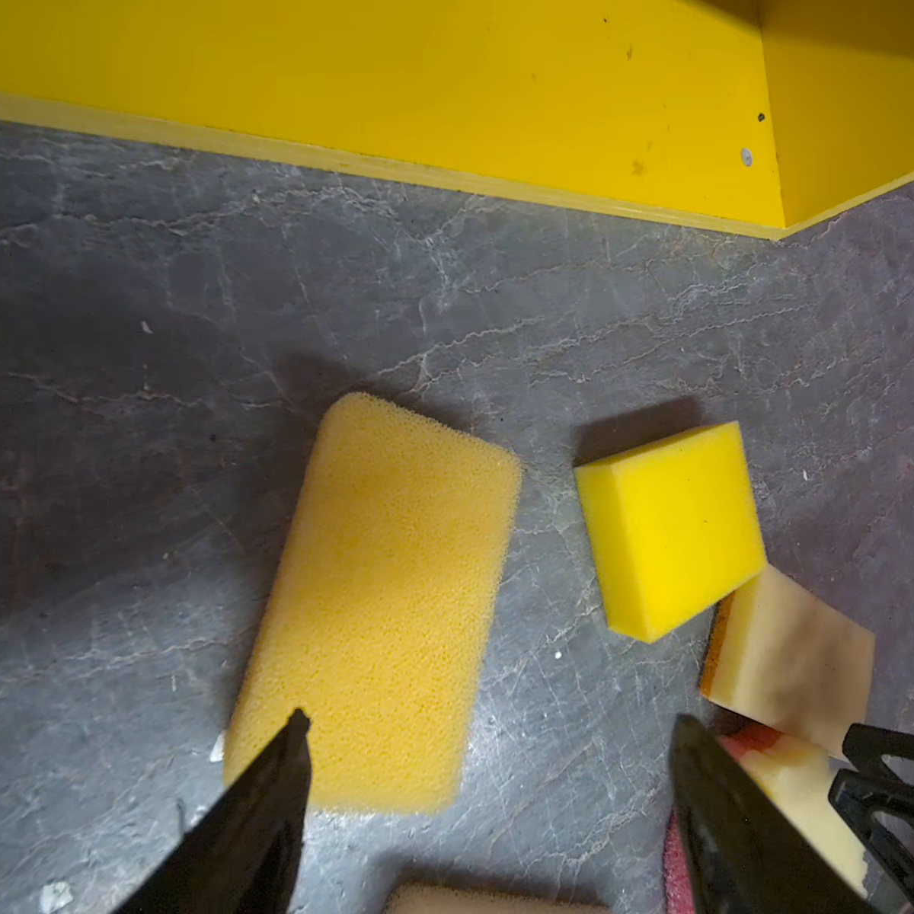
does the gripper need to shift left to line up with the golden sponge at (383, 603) Yes.
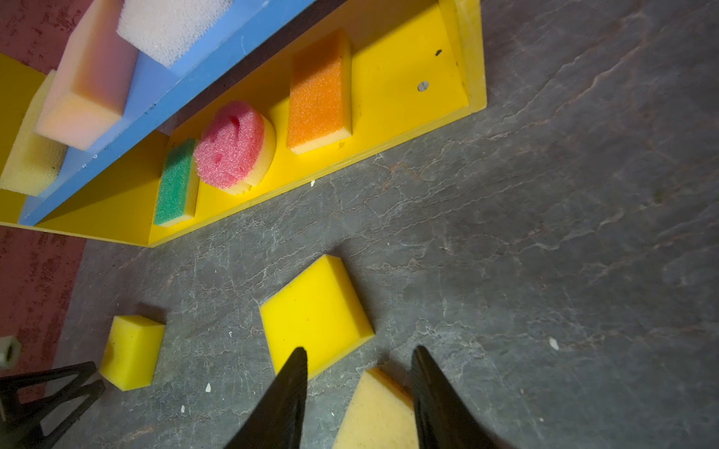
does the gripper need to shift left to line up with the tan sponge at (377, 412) No.
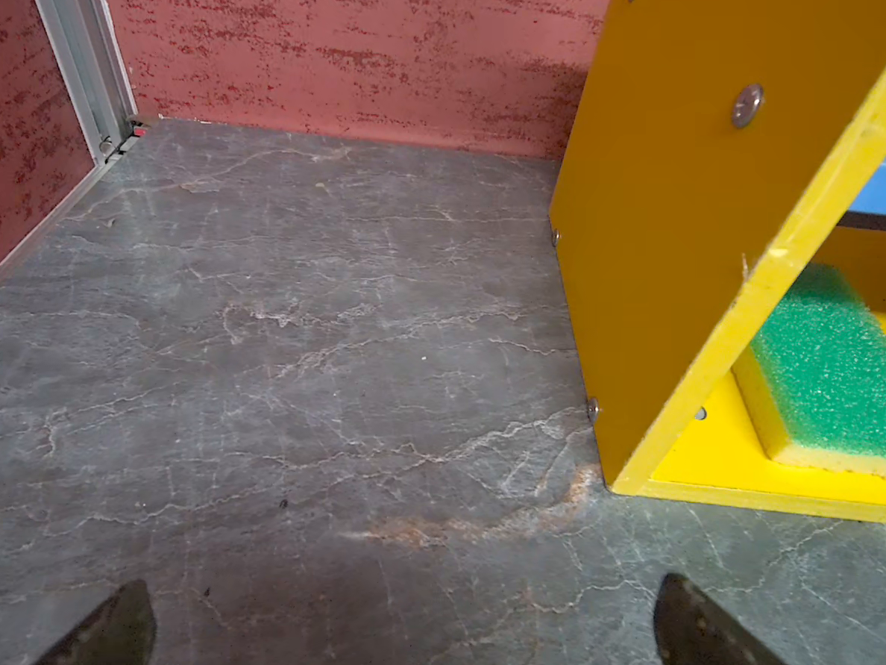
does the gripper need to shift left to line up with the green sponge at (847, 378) No.
